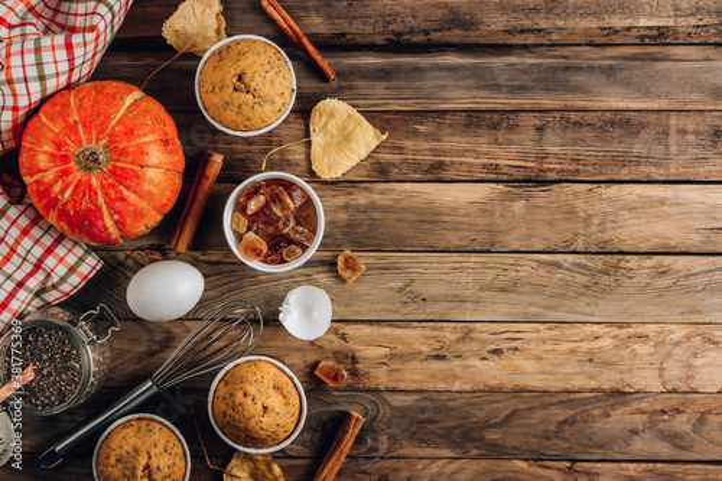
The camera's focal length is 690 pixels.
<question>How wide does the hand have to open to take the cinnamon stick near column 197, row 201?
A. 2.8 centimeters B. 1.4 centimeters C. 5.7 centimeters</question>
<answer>B</answer>
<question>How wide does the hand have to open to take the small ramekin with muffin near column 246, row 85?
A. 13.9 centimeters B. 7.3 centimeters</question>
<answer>B</answer>
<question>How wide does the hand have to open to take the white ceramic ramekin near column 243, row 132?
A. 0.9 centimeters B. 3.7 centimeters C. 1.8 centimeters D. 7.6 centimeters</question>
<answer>D</answer>
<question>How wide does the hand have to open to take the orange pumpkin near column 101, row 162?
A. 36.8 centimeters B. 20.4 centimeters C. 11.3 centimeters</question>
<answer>C</answer>
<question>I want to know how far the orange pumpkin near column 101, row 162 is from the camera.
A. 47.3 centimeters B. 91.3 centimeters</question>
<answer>A</answer>
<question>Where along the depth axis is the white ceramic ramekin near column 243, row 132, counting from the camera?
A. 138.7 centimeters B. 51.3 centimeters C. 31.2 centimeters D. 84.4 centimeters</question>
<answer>B</answer>
